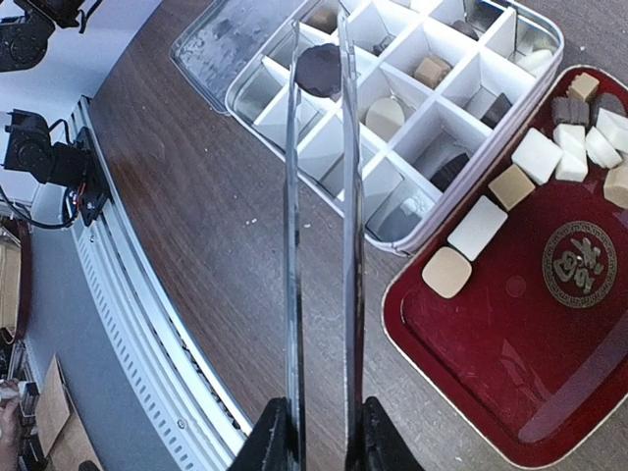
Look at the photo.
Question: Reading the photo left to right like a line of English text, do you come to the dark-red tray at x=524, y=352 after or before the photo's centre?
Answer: after

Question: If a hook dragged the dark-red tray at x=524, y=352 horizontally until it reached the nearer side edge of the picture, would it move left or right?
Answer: right

